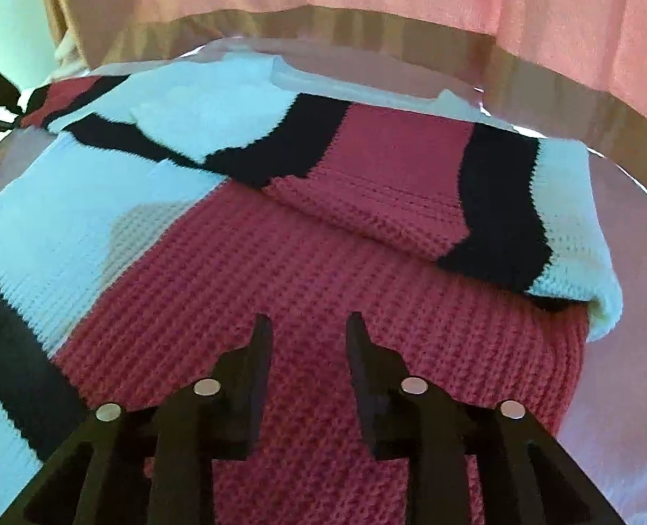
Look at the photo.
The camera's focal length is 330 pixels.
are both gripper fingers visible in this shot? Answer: yes, both are
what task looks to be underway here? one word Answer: folding
Which is nearer in depth, the spot at pixel (173, 420) or the spot at pixel (325, 457)? Reply in plain English. Answer: The spot at pixel (173, 420) is the nearer one.
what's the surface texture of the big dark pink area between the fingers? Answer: It has a chunky ribbed knit texture.
